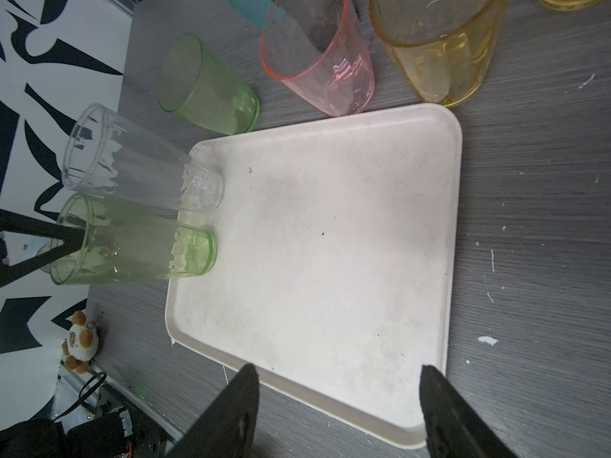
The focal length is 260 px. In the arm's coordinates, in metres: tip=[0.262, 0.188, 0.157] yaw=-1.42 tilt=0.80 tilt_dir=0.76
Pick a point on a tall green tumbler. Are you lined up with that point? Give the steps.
Tall green tumbler: at (203, 92)
Spot straight below the gripper: (430, 321)
Gap right in the picture ≈ -0.200 m
Gap up in the picture ≈ 0.210 m
Picture right, in the arm's axes = (cos(yaw), sin(yaw)) = (cos(-1.42), sin(-1.42)) = (0.150, -0.989)
Picture up, in the arm's axes = (-sin(yaw), cos(yaw)) = (0.989, 0.150)
Move = gap right · picture right + gap up · picture up = -0.200 · (0.150, -0.989) + 0.210 · (0.989, 0.150) = (0.178, 0.229) m
New position = tip + move = (0.262, 0.188) + (0.178, 0.229) = (0.440, 0.417) m
Distance to move = √(0.178² + 0.229²) = 0.290 m
Lined up (within 0.02 m)? 0.290 ≥ 0.02, so no
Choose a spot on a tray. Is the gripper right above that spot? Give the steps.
Tray: at (320, 299)
Spot straight below the gripper: (430, 321)
Gap right in the picture ≈ -0.107 m
Gap up in the picture ≈ 0.012 m
Picture right, in the arm's axes = (cos(yaw), sin(yaw)) = (cos(-1.42), sin(-1.42)) = (0.150, -0.989)
Picture up, in the arm's axes = (-sin(yaw), cos(yaw)) = (0.989, 0.150)
Move = gap right · picture right + gap up · picture up = -0.107 · (0.150, -0.989) + 0.012 · (0.989, 0.150) = (-0.004, 0.108) m
New position = tip + move = (0.262, 0.188) + (-0.004, 0.108) = (0.258, 0.296) m
Distance to move = √((-0.004)² + 0.108²) = 0.108 m
Lined up (within 0.02 m)? 0.108 ≥ 0.02, so no
